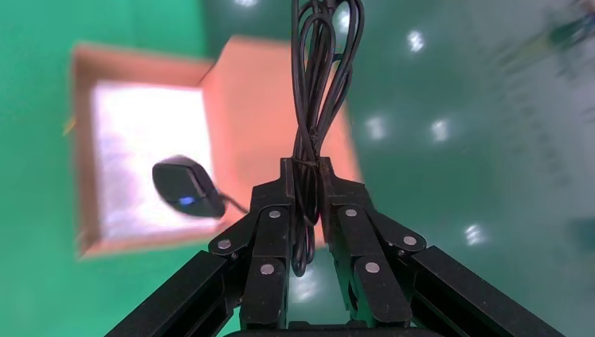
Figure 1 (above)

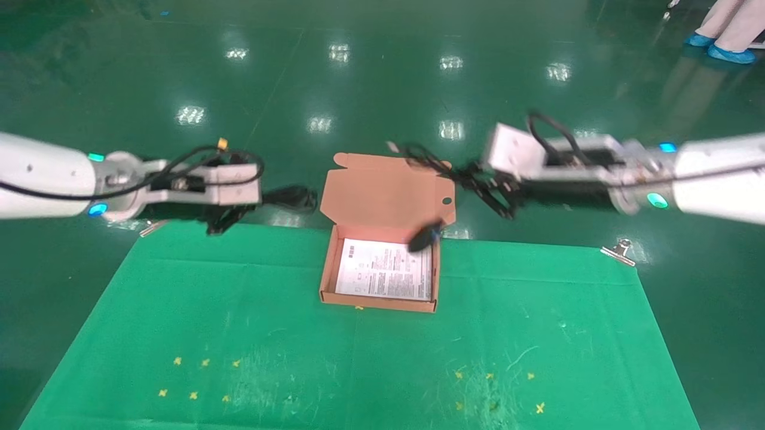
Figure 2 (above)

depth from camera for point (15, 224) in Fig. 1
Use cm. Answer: Around 33.8 cm.
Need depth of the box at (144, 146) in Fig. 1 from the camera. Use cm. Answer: It's roughly 41.5 cm from the lens.
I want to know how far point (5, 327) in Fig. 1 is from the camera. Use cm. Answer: Approximately 31.7 cm.
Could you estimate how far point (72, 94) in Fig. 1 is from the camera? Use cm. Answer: Depth: 37.7 cm.
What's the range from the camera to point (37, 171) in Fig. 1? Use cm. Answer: Estimated at 35.7 cm.
